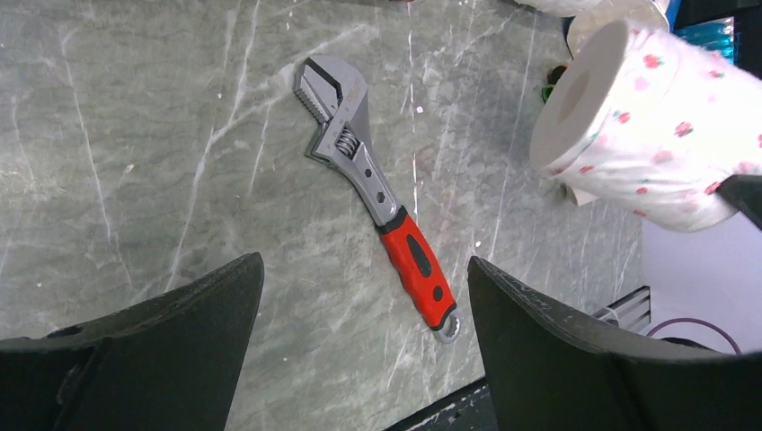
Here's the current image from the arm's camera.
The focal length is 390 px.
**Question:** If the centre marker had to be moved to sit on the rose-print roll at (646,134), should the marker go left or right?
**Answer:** Right.

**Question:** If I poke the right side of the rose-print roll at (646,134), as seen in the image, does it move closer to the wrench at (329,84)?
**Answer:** Yes.

